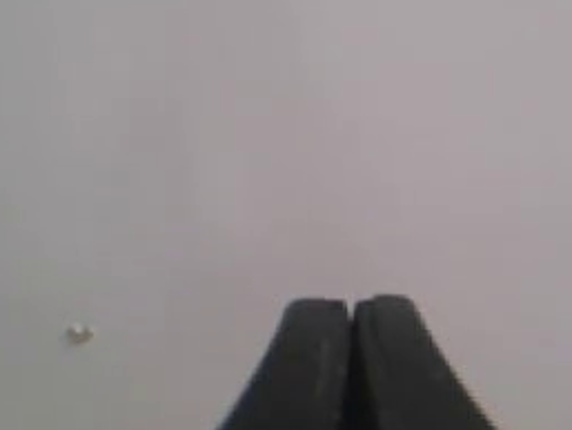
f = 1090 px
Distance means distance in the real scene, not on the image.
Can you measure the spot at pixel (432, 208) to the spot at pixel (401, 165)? 32 mm.
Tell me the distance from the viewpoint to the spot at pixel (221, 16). 631 mm.
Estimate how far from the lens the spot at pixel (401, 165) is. 648 mm.
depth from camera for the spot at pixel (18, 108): 676 mm.
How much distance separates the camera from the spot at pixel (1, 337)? 741 mm.
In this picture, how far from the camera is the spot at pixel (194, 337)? 720 mm.
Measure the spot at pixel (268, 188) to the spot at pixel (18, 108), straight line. 160 mm.
